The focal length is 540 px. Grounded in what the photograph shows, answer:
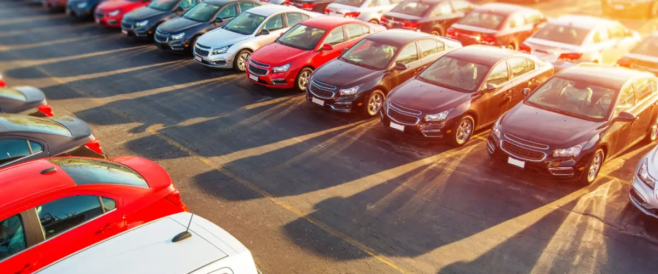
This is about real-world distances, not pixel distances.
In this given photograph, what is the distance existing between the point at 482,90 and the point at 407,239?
4281mm

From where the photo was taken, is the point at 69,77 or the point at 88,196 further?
the point at 69,77

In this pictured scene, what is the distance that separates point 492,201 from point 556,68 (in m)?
6.26

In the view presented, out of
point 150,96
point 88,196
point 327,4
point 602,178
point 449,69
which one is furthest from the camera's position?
point 327,4

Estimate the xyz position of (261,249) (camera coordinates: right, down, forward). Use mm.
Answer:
(-894, 1492, 7191)

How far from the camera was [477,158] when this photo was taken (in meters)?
10.1

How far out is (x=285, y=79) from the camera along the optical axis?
13102 millimetres

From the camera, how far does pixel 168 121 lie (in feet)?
37.8

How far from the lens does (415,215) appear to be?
806cm

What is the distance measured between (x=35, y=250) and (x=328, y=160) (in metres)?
5.34

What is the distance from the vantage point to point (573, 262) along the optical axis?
7.06m

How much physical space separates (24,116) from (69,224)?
12.0 feet

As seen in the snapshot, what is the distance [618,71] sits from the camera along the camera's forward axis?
10180mm

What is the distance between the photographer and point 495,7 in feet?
55.6

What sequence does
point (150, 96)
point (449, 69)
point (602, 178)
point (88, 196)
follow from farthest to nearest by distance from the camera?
point (150, 96), point (449, 69), point (602, 178), point (88, 196)

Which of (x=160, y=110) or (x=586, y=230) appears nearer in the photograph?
(x=586, y=230)

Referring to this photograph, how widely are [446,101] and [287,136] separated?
3.19 meters

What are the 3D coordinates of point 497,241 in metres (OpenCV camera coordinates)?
(2.33, 1.45, 7.46)

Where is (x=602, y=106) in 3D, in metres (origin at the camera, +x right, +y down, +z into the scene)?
(4.71, -0.52, 9.32)

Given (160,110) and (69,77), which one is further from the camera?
(69,77)

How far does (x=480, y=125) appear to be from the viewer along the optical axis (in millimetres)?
10734

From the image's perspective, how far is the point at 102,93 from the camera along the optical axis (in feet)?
44.0

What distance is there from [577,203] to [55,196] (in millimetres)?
7393
